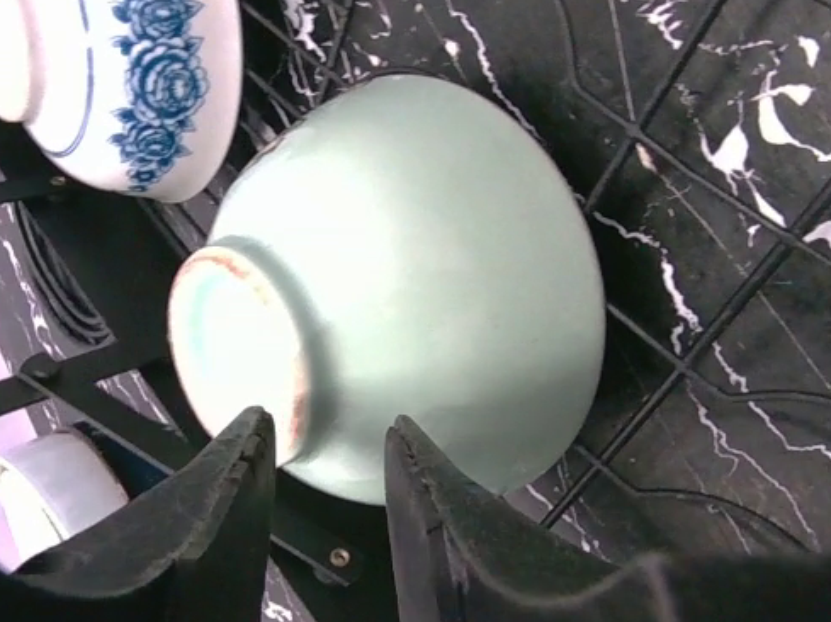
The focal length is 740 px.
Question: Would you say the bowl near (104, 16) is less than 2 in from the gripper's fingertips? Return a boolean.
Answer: false

